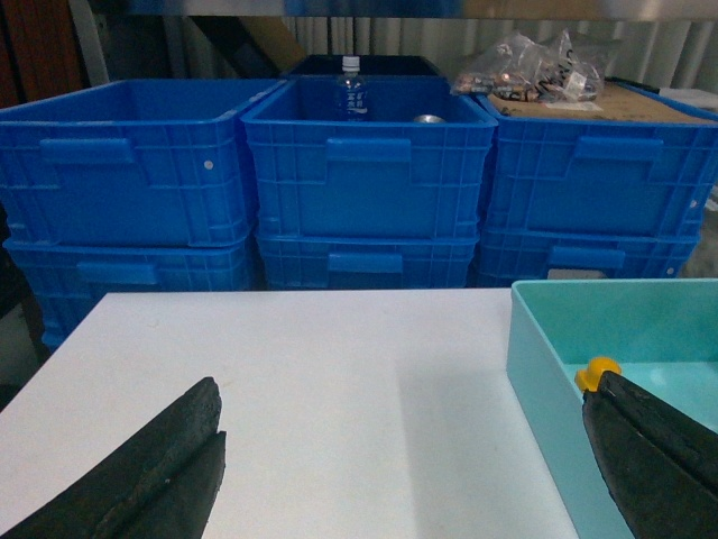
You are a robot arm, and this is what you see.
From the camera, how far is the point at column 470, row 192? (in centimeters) 59.3 centimeters
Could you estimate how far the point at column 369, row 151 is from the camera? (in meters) 0.543 meters
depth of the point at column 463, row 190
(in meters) 0.590 meters
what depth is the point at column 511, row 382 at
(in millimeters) 452 millimeters
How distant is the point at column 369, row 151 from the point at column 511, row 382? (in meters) 0.307 meters
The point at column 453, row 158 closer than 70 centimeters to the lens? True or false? true
